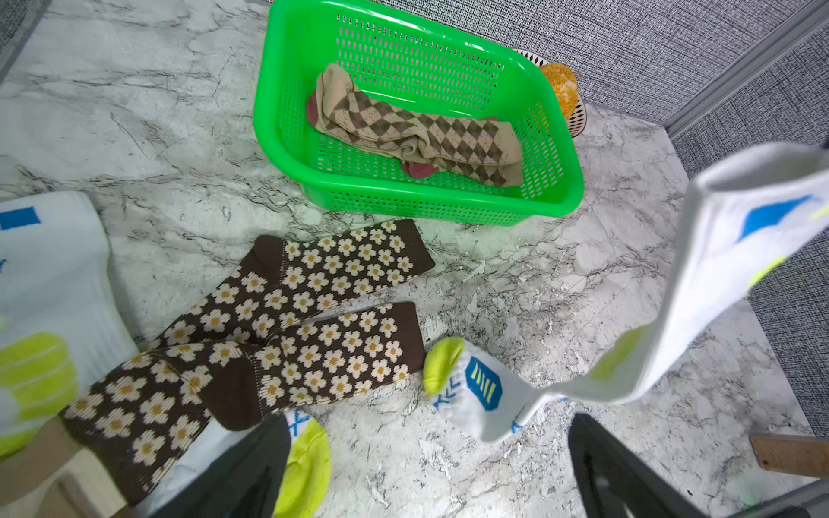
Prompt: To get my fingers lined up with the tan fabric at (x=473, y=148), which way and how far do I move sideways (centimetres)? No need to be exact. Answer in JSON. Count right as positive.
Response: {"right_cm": 7}

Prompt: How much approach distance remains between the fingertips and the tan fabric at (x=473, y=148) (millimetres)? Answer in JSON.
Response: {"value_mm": 381}

